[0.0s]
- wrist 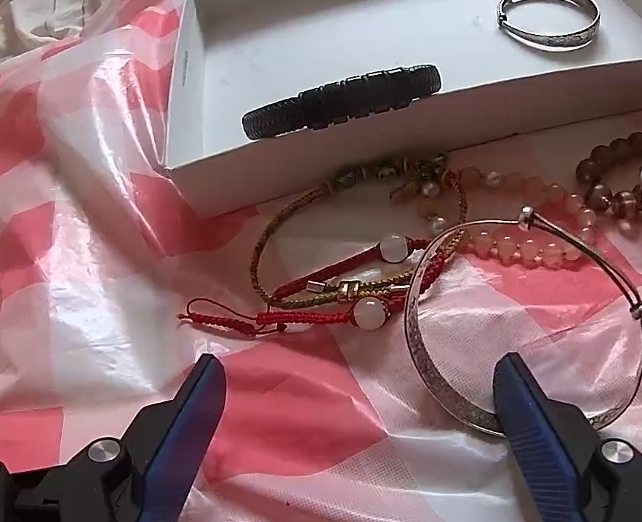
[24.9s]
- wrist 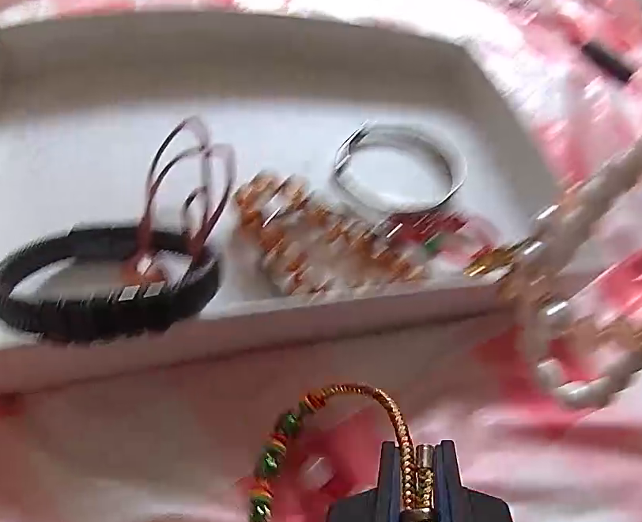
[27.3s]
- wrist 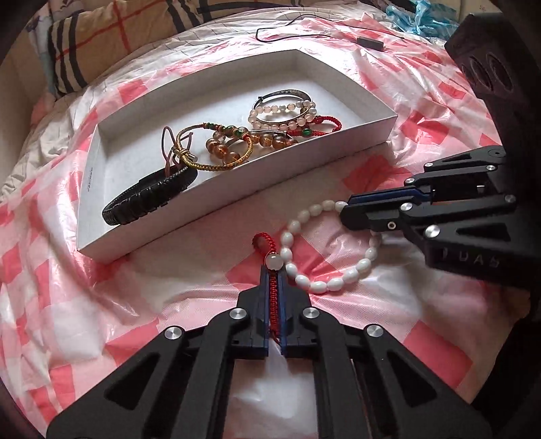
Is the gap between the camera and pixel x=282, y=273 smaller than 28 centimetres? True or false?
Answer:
True
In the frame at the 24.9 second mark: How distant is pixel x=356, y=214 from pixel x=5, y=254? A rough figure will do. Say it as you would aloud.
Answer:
Sixteen centimetres
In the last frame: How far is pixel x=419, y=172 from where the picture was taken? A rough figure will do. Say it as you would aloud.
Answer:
Fifteen centimetres
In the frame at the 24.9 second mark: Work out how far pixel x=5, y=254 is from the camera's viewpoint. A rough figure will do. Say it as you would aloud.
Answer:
Seventeen centimetres
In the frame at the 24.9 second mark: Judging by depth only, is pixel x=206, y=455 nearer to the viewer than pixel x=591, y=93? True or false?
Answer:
True
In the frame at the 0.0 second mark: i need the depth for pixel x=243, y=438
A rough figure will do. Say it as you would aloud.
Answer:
Thirteen centimetres
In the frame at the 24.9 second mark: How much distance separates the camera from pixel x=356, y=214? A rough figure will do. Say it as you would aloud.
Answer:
Twenty-two centimetres
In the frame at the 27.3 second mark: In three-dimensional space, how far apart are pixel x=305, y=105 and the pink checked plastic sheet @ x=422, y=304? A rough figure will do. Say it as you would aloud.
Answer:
Nineteen centimetres
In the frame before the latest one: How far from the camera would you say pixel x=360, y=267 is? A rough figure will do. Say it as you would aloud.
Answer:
Twenty centimetres
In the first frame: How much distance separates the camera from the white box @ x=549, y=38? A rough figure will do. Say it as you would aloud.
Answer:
Twenty centimetres
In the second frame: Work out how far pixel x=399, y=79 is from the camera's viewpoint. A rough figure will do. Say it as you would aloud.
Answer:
Thirty centimetres
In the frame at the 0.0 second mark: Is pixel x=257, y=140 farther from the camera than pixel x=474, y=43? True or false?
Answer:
False
